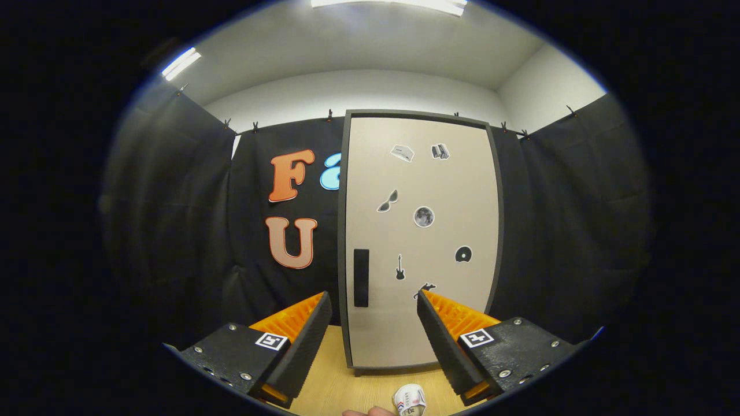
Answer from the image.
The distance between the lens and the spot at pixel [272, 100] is 1.209 m.
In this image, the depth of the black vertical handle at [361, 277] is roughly 0.380 m.
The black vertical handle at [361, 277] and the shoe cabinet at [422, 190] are 0.246 m apart.
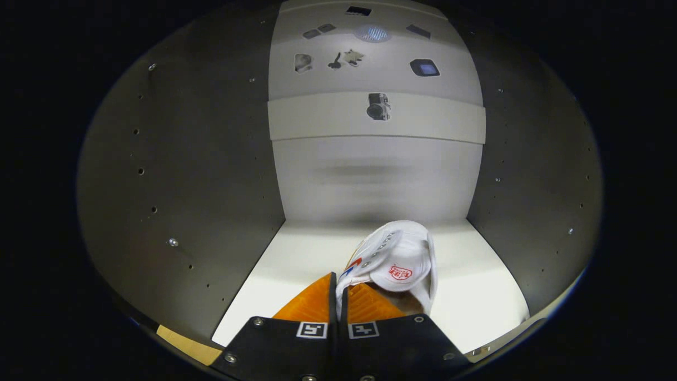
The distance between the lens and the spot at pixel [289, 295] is 0.168 m.
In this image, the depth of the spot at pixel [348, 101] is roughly 0.249 m.
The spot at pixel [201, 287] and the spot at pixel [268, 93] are 0.334 m apart.
